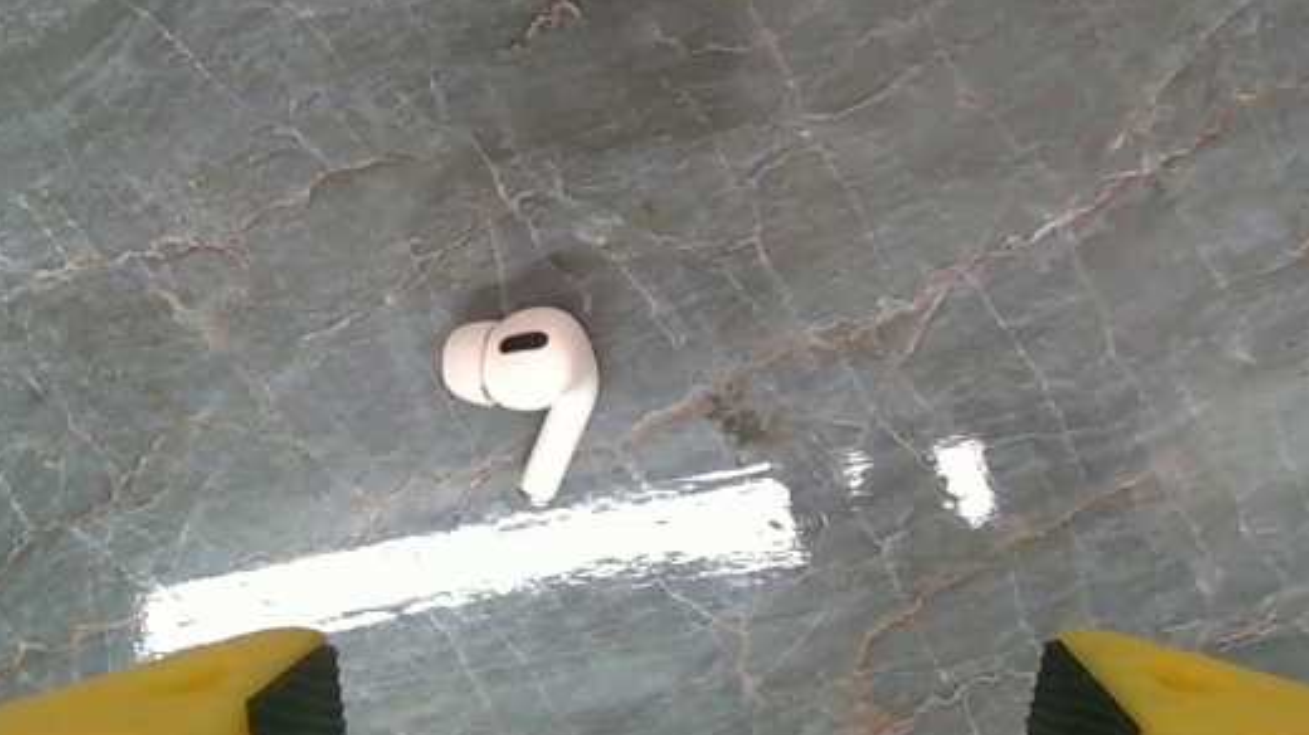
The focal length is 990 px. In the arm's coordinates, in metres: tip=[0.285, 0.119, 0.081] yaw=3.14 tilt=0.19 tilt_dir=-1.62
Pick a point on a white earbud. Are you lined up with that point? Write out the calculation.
White earbud: pixel (529, 361)
Going straight down, the gripper lands at: (680, 411)
Error right in the picture ≈ -0.022 m
Error up in the picture ≈ 0.014 m
Picture right, in the arm's axes = (cos(yaw), sin(yaw)) = (cos(3.14), sin(3.14)) = (-1.000, 0.002)
Picture up, in the arm's axes = (-sin(yaw), cos(yaw)) = (-0.002, -1.000)
Move = error right × picture right + error up × picture up = -0.022 × (-1.000, 0.002) + 0.014 × (-0.002, -1.000) = (0.022, -0.014) m
Target = tip + move = (0.285, 0.119) + (0.022, -0.014) = (0.307, 0.105) m
Distance to move = √(0.022² + (-0.014)²) = 0.026 m
Lined up (within 0.02 m)? 0.026 ≥ 0.02, so no
